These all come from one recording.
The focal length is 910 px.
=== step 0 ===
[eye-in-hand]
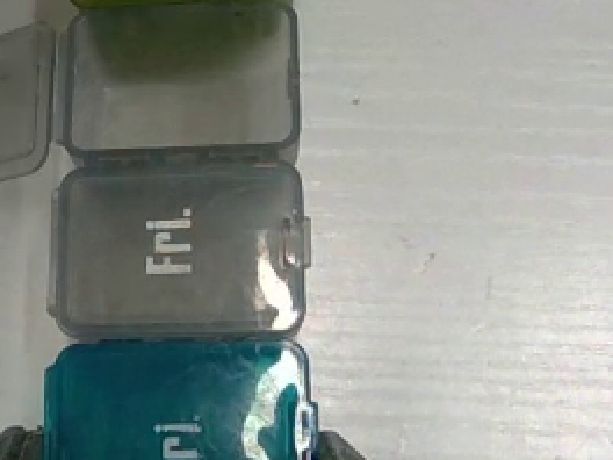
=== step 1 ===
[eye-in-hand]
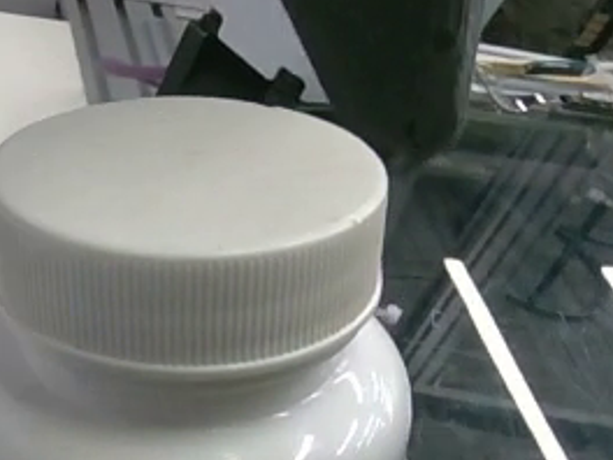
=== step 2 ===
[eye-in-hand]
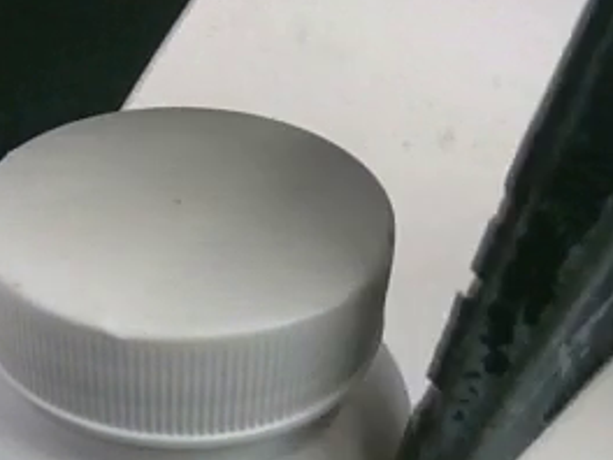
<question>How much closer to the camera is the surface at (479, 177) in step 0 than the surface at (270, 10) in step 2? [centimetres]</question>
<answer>33.4cm</answer>
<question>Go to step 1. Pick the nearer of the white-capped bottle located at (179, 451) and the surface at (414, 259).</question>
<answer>The white-capped bottle located at (179, 451)</answer>
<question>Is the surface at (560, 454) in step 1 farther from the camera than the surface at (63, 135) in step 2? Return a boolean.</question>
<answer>True</answer>
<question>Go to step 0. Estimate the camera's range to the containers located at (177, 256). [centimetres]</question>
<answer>~13.9cm</answer>
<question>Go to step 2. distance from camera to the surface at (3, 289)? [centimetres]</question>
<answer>~7.3cm</answer>
